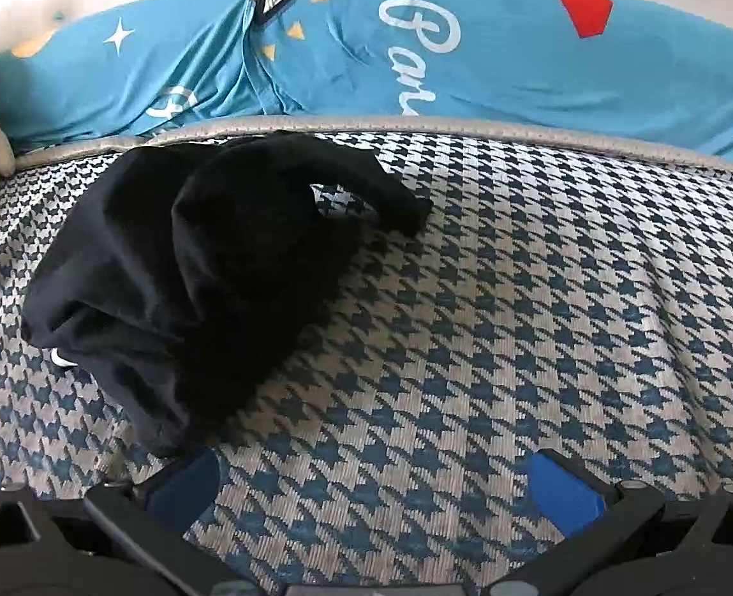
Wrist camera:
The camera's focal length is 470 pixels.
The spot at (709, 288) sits 27.7 centimetres from the camera.
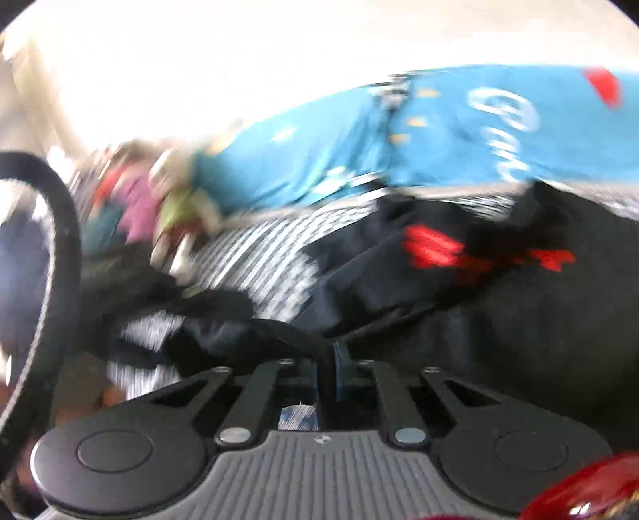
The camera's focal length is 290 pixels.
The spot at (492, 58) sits 29.7 centimetres from the camera.
